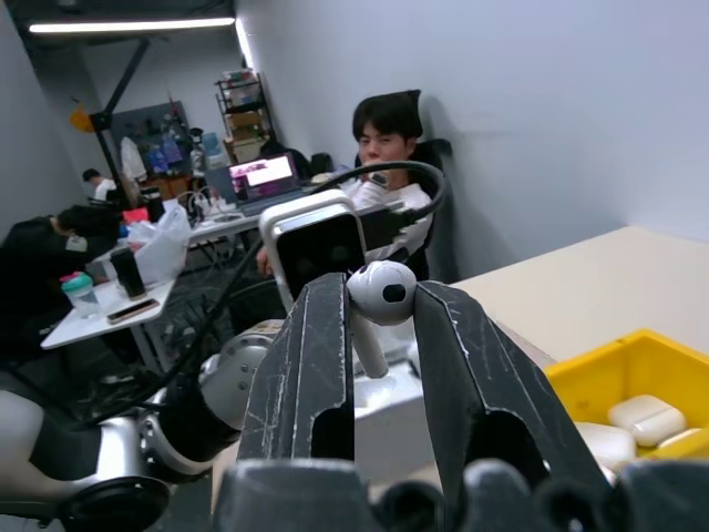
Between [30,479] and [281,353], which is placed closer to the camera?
[281,353]

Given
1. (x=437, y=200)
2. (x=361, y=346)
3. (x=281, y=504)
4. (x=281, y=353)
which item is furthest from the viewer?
(x=437, y=200)

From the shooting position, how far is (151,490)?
0.930ft

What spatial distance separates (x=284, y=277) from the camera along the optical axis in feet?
0.675

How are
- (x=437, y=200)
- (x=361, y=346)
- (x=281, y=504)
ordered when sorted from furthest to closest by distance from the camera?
1. (x=437, y=200)
2. (x=361, y=346)
3. (x=281, y=504)

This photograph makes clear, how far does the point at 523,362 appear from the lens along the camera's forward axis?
6.8 cm

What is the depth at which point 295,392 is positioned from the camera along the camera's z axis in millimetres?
62

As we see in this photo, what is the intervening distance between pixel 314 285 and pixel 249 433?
36 millimetres

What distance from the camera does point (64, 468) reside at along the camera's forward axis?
0.265m

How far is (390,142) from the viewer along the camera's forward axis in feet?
3.988

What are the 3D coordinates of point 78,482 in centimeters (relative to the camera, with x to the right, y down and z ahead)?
(-16.8, 13.5, 26.9)

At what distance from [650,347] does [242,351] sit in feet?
1.138

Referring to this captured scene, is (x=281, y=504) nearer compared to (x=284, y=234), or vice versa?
(x=281, y=504)

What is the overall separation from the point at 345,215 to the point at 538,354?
38.5 centimetres

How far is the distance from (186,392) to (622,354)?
350 millimetres

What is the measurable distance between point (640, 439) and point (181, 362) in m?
0.344

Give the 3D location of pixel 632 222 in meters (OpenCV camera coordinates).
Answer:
(0.512, -0.078, 0.785)

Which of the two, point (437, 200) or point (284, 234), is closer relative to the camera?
point (284, 234)

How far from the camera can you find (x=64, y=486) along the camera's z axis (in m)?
0.264

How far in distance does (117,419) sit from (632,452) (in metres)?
0.372

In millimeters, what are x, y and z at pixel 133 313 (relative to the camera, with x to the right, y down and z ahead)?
(-620, 138, 1256)

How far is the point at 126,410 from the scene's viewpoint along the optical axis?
30.5 cm

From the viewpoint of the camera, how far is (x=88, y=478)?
271 mm
